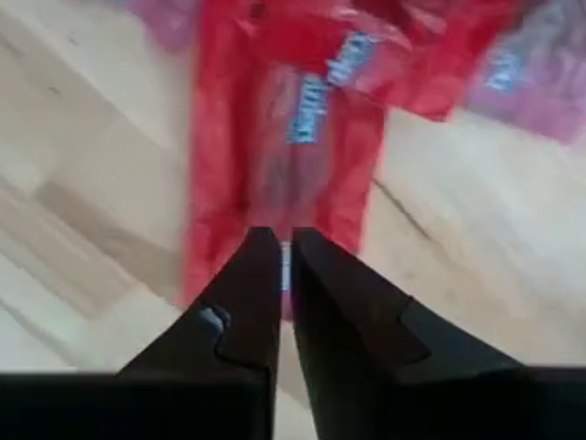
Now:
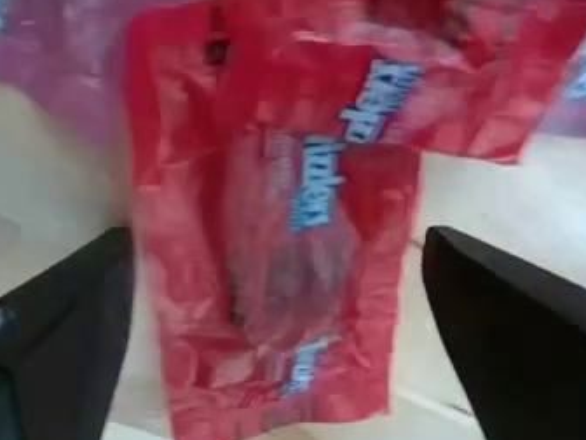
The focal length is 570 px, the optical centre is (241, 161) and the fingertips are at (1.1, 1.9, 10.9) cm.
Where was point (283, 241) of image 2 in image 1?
[280, 150]
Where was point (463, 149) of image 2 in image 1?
[408, 104]
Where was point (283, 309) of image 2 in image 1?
[274, 204]
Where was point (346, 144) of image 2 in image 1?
[330, 85]
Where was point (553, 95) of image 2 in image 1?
[472, 79]
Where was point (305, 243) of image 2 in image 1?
[295, 154]
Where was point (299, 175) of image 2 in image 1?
[297, 102]
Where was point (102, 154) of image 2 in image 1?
[179, 67]
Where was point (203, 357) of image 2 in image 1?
[216, 232]
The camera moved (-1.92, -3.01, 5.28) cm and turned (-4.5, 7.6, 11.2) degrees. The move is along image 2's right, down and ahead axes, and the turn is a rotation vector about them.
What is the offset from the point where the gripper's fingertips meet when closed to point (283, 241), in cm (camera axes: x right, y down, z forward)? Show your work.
In image 1: (280, 150)
Lens distortion: small
Corrected for the turn = (280, 150) rotated by (4.5, -7.6, -11.2) degrees = (197, 105)
Disparity in y = 105 - 241 = -136 px
Pixels from centre = 105 - 161 = -56 px
Depth = (focal length · move down - pixels from centre · move ahead) / disparity = (570 · (-3.01) - (-56) · 5.28) / (-136) = (-1715.7 - (-295.68)) / (-136) = -1420.02 / (-136) = 10.4 cm
Right of the camera = (x - centre x) · depth / focal length = (283 - 241) · 10.4 / 570 = 0.8 cm
Down from the camera = (y - centre y) · depth / focal length = (241 - 161) · 10.4 / 570 = 1.5 cm
Offset = (right, down, depth) - fingertips = (0.8, 1.5, 10.4) - (1.1, 1.9, 10.9) = (-0.3, -0.4, -0.5) cm
Is that point where the fingertips would close? yes
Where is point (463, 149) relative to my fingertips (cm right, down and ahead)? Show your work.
In image 1: (408, 104)
Lens distortion: small
Corrected for the turn = (408, 104) rotated by (4.5, -7.6, -11.2) degrees = (312, 37)
Disparity in x = 312 - 463 = -151 px
Pixels from centre = 312 - 241 = 71 px
Depth = (focal length · move right - pixels from centre · move ahead) / disparity = (570 · (-1.92) - 71 · 5.28) / (-151) = (-1094.4 - 374.88) / (-151) = -1469.28 / (-151) = 9.7 cm
Right of the camera = (x - centre x) · depth / focal length = (463 - 241) · 9.7 / 570 = 3.8 cm
Down from the camera = (y - centre y) · depth / focal length = (149 - 161) · 9.7 / 570 = -0.2 cm
Offset = (right, down, depth) - fingertips = (3.8, -0.2, 9.7) - (1.1, 1.9, 10.9) = (2.7, -2.1, -1.2) cm
Is that point where the fingertips would close? no
